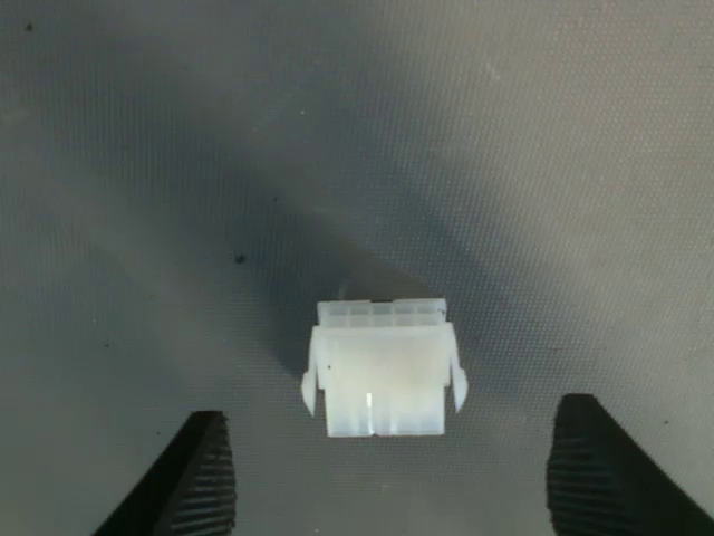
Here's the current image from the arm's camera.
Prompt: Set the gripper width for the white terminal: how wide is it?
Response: 0.027 metres

